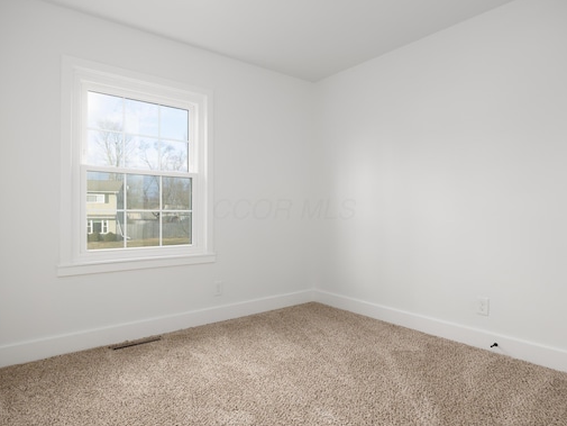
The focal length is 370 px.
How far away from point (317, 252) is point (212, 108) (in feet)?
6.24

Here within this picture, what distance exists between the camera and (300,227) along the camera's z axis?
13.5 feet

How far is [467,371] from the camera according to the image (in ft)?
7.68

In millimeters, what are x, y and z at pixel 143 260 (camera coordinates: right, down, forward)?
(-1141, 382, 3004)

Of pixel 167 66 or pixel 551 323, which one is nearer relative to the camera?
pixel 551 323

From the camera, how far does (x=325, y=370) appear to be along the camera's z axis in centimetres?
237

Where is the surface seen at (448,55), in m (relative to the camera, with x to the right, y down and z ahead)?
(1.32, -1.26, 2.94)

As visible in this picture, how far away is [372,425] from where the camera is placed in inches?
69.3

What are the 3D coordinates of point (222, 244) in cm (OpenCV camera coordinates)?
(-57, 30, 349)

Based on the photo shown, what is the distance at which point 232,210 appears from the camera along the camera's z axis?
140 inches

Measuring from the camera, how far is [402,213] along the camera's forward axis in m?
3.29

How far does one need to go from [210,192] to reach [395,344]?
2017 millimetres

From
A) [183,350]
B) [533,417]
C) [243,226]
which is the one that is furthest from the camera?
[243,226]

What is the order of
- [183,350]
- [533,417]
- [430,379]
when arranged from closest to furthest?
[533,417], [430,379], [183,350]

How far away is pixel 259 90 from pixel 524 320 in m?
3.01

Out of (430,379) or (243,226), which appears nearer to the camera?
(430,379)

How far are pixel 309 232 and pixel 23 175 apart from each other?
2.69m

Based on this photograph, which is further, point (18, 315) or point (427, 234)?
point (427, 234)

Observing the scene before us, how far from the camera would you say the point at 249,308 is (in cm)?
363

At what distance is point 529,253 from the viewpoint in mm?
2513

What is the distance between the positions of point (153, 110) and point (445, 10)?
2444mm

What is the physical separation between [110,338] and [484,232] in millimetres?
2931

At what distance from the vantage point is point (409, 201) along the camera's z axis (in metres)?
3.24
